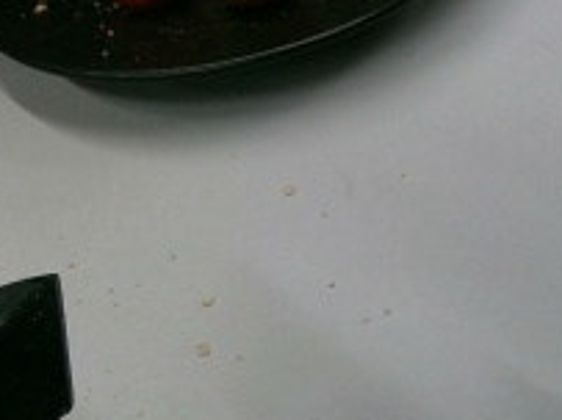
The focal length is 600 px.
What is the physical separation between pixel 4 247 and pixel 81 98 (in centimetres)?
6.5

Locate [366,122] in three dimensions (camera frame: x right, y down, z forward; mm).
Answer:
(26, -26, 181)

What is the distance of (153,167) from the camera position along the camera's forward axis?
0.188m

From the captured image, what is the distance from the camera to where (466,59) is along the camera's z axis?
19.1 centimetres

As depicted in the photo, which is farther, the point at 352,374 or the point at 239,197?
the point at 239,197

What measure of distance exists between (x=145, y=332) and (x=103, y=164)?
66 mm

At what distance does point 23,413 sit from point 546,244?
4.66 inches

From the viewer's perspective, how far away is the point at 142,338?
0.490 ft

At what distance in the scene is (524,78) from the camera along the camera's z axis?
0.180 metres

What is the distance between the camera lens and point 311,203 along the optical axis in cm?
16.6

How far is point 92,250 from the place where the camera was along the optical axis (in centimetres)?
17.1

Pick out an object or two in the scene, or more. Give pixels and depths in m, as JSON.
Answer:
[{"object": "white tabletop", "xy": [488, 186], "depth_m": 0.157}]

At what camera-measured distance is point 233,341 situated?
5.64 inches

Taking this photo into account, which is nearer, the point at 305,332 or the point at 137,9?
the point at 305,332

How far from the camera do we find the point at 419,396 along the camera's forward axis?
12.6 cm

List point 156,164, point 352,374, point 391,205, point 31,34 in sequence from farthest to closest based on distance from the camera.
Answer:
point 31,34 > point 156,164 > point 391,205 > point 352,374

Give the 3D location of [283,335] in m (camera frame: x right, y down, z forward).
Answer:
(0.001, 0.030, 0.142)

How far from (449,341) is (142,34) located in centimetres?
14.4
